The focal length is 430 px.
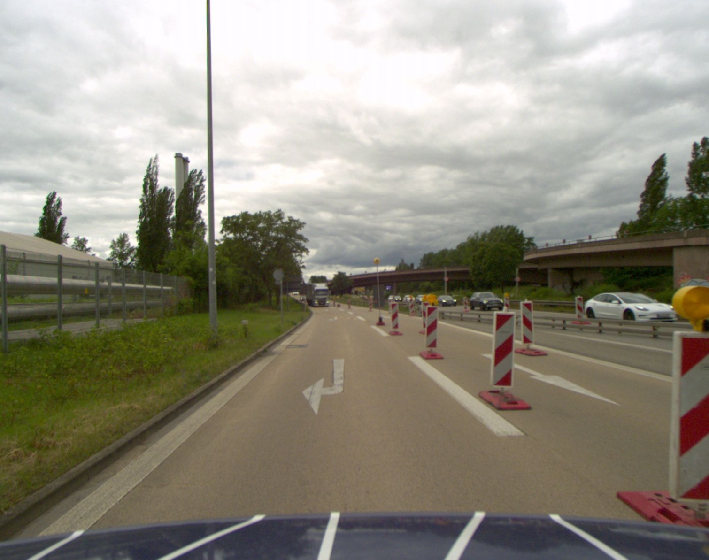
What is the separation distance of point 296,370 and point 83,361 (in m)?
4.42

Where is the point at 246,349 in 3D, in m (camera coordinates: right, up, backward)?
(-3.32, -2.10, -12.62)

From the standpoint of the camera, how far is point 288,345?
14814 millimetres

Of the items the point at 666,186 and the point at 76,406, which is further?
the point at 666,186

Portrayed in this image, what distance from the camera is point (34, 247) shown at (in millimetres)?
39654

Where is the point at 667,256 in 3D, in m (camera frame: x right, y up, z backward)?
(28.98, 2.08, -41.43)

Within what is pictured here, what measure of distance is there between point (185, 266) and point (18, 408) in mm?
23007

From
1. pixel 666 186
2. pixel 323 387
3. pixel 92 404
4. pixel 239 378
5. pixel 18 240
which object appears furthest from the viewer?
pixel 666 186

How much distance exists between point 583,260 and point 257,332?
167 feet

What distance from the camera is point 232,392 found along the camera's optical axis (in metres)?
7.72

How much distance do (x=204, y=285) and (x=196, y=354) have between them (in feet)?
62.1

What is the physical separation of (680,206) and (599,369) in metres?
65.3

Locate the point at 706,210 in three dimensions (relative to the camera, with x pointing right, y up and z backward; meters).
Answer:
(44.28, 8.60, -56.79)

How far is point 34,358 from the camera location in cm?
964

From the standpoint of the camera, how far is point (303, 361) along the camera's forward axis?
1115 cm

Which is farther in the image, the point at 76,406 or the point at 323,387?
the point at 323,387

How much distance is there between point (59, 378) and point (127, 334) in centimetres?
585

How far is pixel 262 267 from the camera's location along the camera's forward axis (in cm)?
4491

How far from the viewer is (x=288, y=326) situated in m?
21.6

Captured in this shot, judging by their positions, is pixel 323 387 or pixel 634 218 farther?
pixel 634 218

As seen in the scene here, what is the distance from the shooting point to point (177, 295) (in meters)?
24.3

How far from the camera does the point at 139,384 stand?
7860mm

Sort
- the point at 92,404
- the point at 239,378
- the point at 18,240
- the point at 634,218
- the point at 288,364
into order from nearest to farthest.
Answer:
the point at 92,404, the point at 239,378, the point at 288,364, the point at 18,240, the point at 634,218
